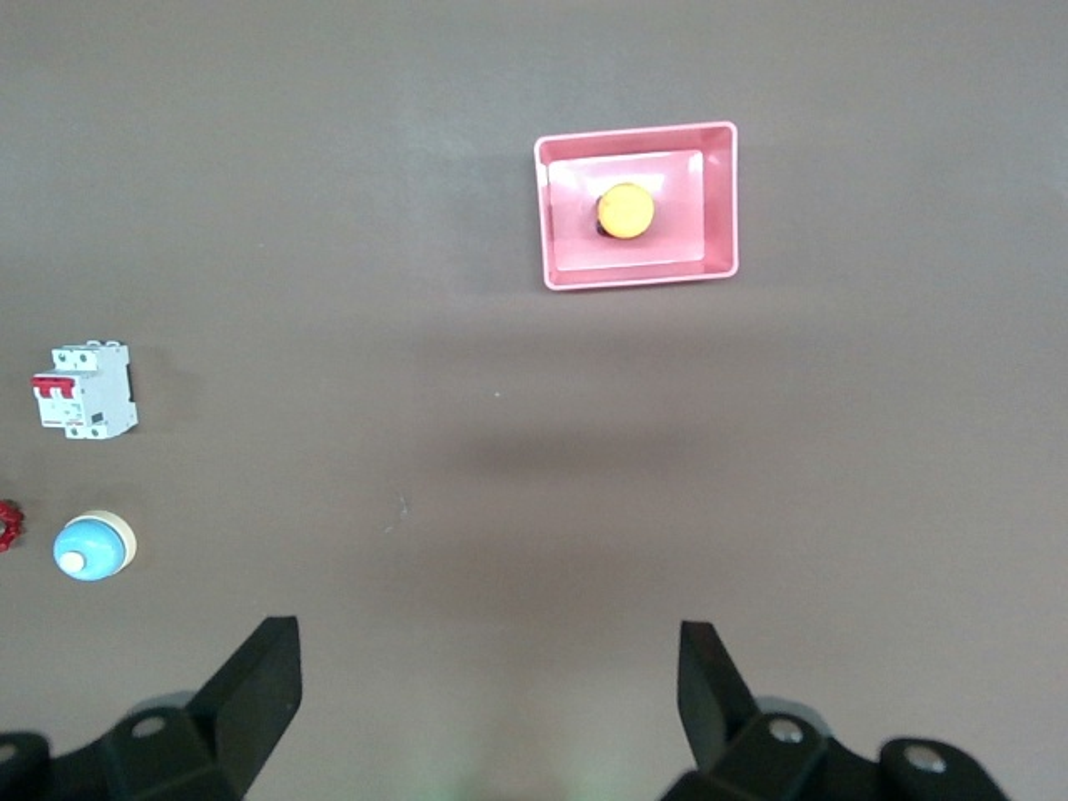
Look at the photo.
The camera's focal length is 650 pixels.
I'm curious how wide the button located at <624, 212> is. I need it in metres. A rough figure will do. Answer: approximately 0.04m
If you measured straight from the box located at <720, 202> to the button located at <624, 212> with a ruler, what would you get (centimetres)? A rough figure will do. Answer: approximately 9cm
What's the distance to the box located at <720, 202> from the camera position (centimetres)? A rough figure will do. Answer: approximately 49cm
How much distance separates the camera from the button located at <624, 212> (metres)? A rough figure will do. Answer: approximately 0.46m
